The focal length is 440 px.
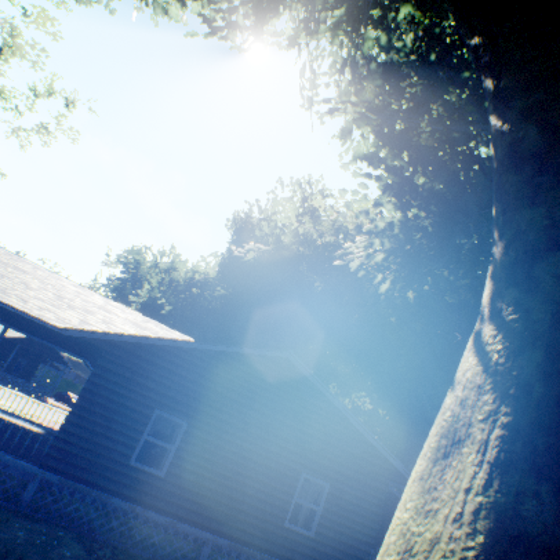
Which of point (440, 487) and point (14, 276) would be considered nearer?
point (440, 487)

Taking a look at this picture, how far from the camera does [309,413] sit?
14.5 m

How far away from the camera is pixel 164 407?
12941 millimetres

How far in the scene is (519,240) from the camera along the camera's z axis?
696 centimetres

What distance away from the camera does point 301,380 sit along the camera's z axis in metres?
14.6

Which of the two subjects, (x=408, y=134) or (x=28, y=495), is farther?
(x=408, y=134)

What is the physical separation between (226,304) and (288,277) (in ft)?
20.2

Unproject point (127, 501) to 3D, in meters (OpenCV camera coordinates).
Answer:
(-4.16, 6.05, 12.04)

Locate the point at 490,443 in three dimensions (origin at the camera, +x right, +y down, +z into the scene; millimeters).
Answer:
(2628, 2046, 5538)

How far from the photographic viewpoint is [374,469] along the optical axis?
14.8 m

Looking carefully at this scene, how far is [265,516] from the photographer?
13.2 metres

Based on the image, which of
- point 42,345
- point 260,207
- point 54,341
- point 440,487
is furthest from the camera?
point 42,345

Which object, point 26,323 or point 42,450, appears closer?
point 42,450

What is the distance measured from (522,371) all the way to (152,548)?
1102cm

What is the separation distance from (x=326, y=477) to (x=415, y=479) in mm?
8435

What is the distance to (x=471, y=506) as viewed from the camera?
522cm

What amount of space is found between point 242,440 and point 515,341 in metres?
9.53

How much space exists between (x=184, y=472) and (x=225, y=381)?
281cm

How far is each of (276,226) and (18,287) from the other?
18.8 metres

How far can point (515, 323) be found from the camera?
6.25 meters

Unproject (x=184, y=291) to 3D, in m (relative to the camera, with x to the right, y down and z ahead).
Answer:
(-6.32, 0.79, 29.02)

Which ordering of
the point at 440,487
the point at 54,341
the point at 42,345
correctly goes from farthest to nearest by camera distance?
1. the point at 42,345
2. the point at 54,341
3. the point at 440,487

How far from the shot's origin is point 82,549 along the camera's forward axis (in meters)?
10.5
